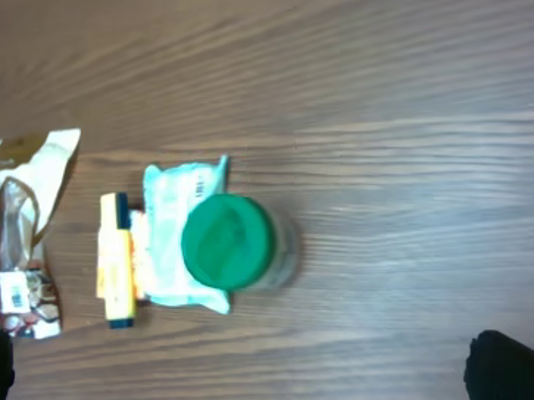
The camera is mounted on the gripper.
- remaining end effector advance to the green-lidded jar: 20cm
